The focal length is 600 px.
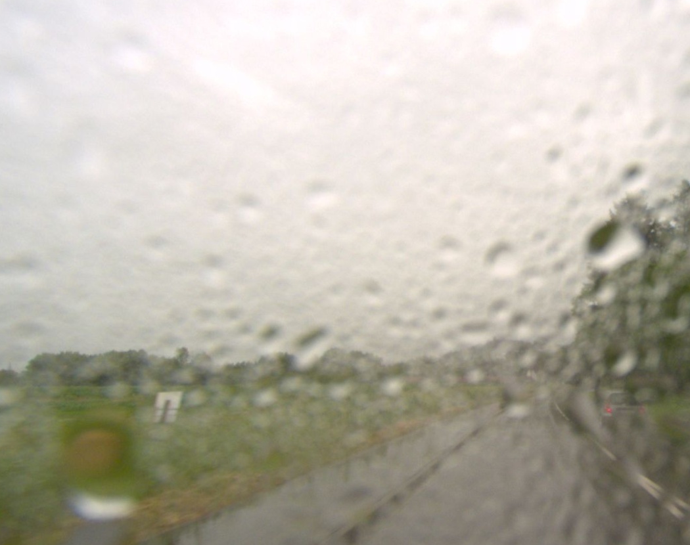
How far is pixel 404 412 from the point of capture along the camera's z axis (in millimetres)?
22981

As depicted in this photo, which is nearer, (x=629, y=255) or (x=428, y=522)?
(x=428, y=522)

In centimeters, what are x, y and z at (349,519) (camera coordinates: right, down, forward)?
(4, 288, 697)

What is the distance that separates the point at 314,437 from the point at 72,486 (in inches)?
265

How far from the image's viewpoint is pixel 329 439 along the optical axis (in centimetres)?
1482

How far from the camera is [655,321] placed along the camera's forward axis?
40255 millimetres

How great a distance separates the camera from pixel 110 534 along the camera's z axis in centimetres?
663

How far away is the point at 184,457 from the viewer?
32.8 feet

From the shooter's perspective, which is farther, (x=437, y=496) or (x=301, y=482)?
(x=301, y=482)

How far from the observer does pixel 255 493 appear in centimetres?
921

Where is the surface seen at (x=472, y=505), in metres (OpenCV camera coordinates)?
(1.74, 3.24, 7.94)

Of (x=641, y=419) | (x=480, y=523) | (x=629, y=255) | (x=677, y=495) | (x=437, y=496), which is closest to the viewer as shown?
(x=480, y=523)

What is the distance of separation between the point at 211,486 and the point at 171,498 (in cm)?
101

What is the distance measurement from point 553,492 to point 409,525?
2.59 metres

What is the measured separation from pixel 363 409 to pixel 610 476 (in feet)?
34.4

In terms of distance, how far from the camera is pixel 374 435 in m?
17.2

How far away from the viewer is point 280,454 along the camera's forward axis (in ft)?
39.6

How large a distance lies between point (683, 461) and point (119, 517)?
993 cm

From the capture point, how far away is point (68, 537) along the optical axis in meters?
6.45

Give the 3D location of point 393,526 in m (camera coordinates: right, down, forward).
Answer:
(0.51, 2.80, 6.44)

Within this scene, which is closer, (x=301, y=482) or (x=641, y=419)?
(x=301, y=482)

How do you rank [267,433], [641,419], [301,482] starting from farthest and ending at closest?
[641,419], [267,433], [301,482]

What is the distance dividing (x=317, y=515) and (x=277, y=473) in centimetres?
318
